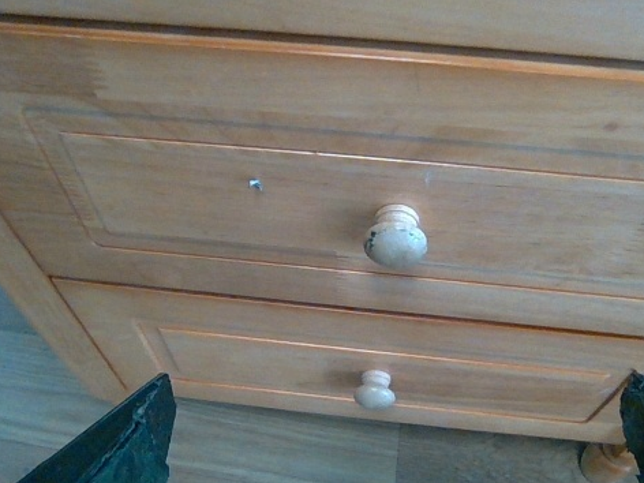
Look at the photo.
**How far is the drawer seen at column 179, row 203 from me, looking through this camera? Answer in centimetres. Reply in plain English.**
Relative to the camera, the drawer seen at column 179, row 203 sits at a depth of 23.6 cm.

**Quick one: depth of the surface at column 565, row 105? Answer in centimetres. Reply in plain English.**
The surface at column 565, row 105 appears at a camera distance of 17.2 cm.

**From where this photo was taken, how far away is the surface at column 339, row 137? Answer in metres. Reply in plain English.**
From the viewpoint of this photo, the surface at column 339, row 137 is 0.196 m away.

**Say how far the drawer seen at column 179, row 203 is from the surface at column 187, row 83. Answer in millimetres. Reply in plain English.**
The real-world distance between the drawer seen at column 179, row 203 and the surface at column 187, row 83 is approximately 62 mm.

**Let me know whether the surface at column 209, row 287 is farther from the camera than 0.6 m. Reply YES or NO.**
NO.

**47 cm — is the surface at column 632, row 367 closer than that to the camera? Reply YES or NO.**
YES.

